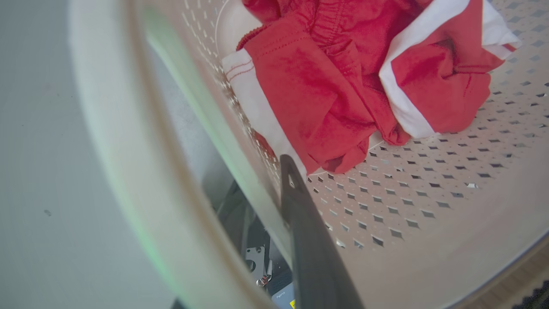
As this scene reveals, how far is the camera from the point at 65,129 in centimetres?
36.1

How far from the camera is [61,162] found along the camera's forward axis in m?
0.37

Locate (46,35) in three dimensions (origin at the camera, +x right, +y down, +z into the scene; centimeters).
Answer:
(-37.6, -18.3, 32.5)

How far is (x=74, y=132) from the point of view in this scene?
362 mm

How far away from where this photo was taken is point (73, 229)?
383 mm

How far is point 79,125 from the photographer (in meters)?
0.36

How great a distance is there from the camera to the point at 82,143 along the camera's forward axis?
36.4 centimetres

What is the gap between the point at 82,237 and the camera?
0.39 meters

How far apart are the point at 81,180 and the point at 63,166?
42 millimetres

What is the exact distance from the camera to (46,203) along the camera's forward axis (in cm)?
37.4

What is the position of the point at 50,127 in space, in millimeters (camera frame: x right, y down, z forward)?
(-396, -34, 356)
